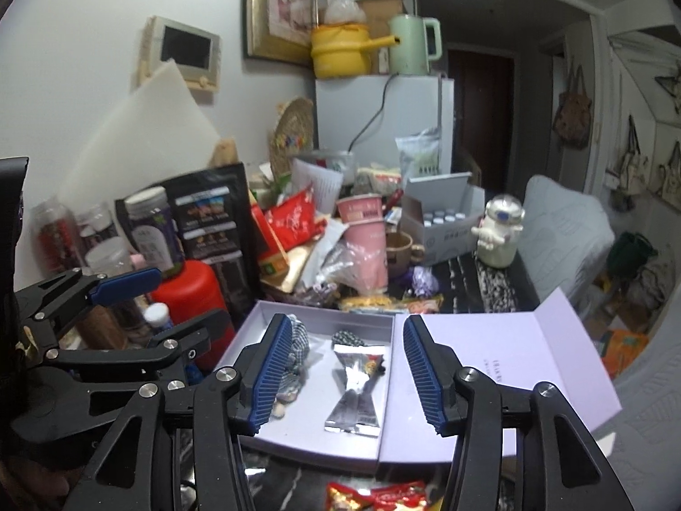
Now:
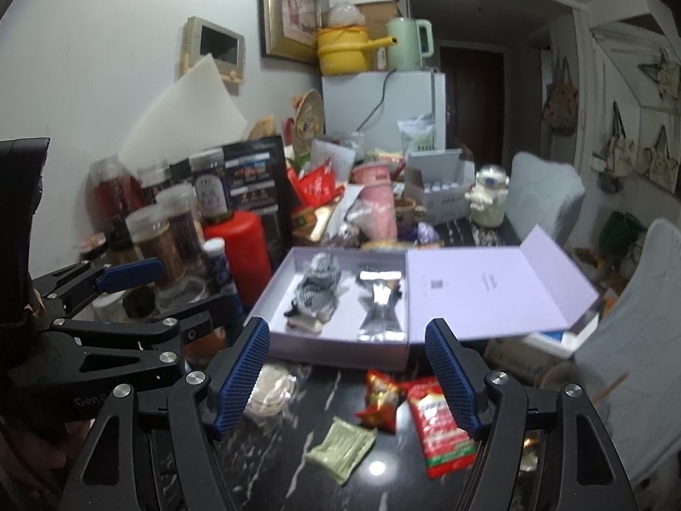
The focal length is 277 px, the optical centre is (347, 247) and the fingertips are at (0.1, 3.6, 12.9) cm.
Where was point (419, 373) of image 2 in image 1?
[392, 477]
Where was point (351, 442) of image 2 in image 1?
out of view
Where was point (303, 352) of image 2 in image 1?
[260, 440]
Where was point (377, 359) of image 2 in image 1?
[344, 459]
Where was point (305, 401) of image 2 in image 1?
[260, 497]
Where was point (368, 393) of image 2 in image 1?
[326, 506]
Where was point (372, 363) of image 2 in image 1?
[338, 464]
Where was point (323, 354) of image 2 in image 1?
[283, 445]
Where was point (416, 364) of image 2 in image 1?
[390, 469]
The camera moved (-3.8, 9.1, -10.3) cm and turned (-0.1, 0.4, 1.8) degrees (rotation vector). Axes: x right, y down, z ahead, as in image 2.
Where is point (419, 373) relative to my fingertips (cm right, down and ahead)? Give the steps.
In image 1: (392, 477)
Lens distortion: too large to triangulate
Estimated depth ≈ 33.5 cm
Right of the camera ≈ 9.7 cm
Down from the camera ≈ 16.9 cm
Offset = (right, down, depth) − fingertips = (9.7, 16.9, 33.5) − (0.1, 3.6, 12.9) = (9.6, 13.3, 20.6) cm
If I closed now, would that point be between the fingertips? no
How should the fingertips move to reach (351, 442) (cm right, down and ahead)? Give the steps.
In image 1: out of view, so can't triangulate
Estimated depth ≈ 24.2 cm
Right of the camera ≈ 0.4 cm
Down from the camera ≈ 20.9 cm
Offset = (right, down, depth) − fingertips = (0.4, 20.9, 24.2) − (0.1, 3.6, 12.9) = (0.3, 17.3, 11.3) cm
If I closed now, would that point be between the fingertips? no
